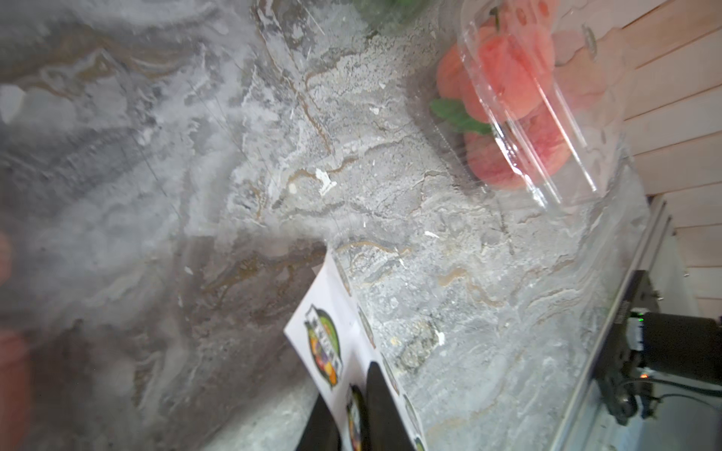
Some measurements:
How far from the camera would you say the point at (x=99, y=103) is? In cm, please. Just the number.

9.9

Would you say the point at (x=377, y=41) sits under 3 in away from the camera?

no

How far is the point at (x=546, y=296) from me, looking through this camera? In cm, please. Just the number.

23.3

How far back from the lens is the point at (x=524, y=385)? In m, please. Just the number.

0.205

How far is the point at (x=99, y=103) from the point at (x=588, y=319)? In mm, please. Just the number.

411

